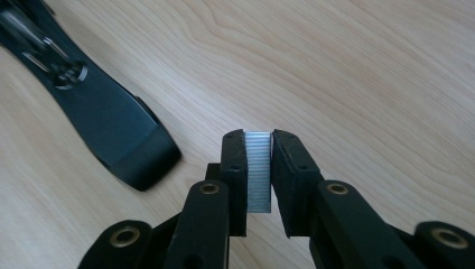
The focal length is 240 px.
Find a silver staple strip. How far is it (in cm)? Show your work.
Pixel: (255, 138)
Endpoints: (257, 132), (257, 212)
Size in pixels = 212 - 132 = 80 px
Actual size ≈ 3.4 cm
Distance = focal length * actual size / size in pixels = 240 * 3.4 / 80 = 10.2 cm
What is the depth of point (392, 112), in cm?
19.0
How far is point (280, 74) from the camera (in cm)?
20.3
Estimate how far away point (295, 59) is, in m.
0.207
